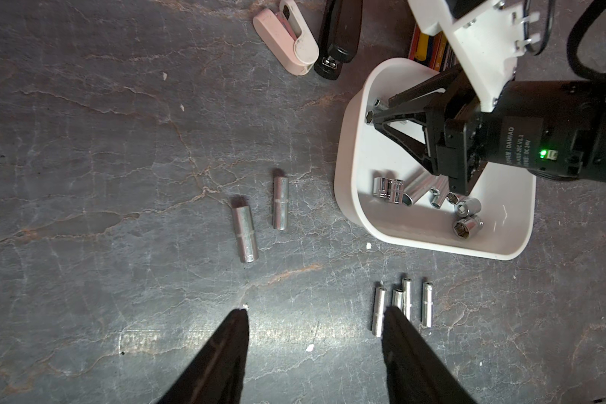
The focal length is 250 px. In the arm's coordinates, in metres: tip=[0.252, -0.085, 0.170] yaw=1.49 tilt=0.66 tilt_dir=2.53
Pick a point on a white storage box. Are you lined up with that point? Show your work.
White storage box: pixel (419, 226)
Spot straight below the gripper: (255, 248)
Error right in the picture ≈ 0.201 m
Error up in the picture ≈ 0.011 m
Picture right, in the arm's axes = (cos(yaw), sin(yaw)) = (cos(1.49), sin(1.49)) = (0.081, 0.997)
Picture up, in the arm's axes = (-sin(yaw), cos(yaw)) = (-0.997, 0.081)
Move = error right × picture right + error up × picture up = 0.201 × (0.081, 0.997) + 0.011 × (-0.997, 0.081) = (0.005, 0.201) m
Goal = tip + move = (0.252, -0.085) + (0.005, 0.201) = (0.257, 0.116) m
Distance to move = √(0.005² + 0.201²) = 0.201 m
Lined up (within 0.02 m)? 0.201 ≥ 0.02, so no
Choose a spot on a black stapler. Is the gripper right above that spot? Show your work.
Black stapler: pixel (338, 42)
Spot straight below the gripper: (255, 248)
Error right in the picture ≈ 0.070 m
Error up in the picture ≈ 0.183 m
Picture right, in the arm's axes = (cos(yaw), sin(yaw)) = (cos(1.49), sin(1.49)) = (0.081, 0.997)
Picture up, in the arm's axes = (-sin(yaw), cos(yaw)) = (-0.997, 0.081)
Move = error right × picture right + error up × picture up = 0.070 × (0.081, 0.997) + 0.183 × (-0.997, 0.081) = (-0.177, 0.085) m
Goal = tip + move = (0.252, -0.085) + (-0.177, 0.085) = (0.075, 0.000) m
Distance to move = √((-0.177)² + 0.085²) = 0.196 m
Lined up (within 0.02 m)? 0.196 ≥ 0.02, so no
